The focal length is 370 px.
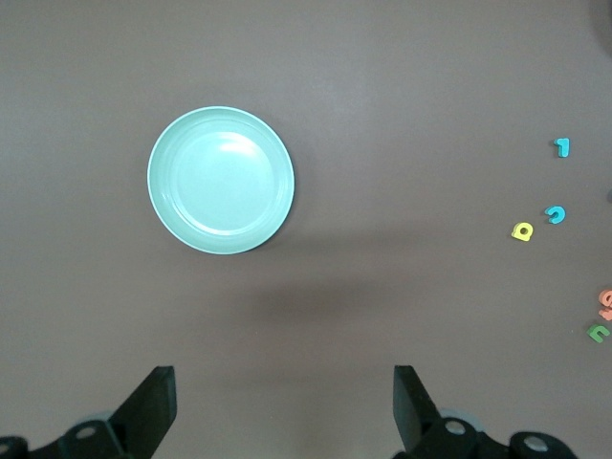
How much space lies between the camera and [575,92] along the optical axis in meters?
0.497

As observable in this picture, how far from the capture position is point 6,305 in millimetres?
558

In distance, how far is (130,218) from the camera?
53.2 cm

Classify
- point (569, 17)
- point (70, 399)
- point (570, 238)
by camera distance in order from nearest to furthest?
point (569, 17)
point (570, 238)
point (70, 399)

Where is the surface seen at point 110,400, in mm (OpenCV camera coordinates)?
(-317, 266, 587)

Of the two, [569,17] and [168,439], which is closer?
[569,17]

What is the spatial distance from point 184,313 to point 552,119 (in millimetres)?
594

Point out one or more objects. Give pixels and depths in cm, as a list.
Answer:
- green plate [221,180]: 51.5 cm

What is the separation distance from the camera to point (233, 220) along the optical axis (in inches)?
20.63

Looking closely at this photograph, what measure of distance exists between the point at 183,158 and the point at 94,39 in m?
0.192

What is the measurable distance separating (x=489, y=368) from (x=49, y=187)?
70.9 centimetres

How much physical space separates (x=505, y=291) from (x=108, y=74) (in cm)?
64.1

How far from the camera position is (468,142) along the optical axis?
0.510 metres

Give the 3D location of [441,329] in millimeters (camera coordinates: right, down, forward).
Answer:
(201, 145, 561)

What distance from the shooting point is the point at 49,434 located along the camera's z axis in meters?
0.598

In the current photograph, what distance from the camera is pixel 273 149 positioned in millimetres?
499

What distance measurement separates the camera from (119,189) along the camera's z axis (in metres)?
0.524

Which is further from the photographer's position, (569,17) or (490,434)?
(490,434)
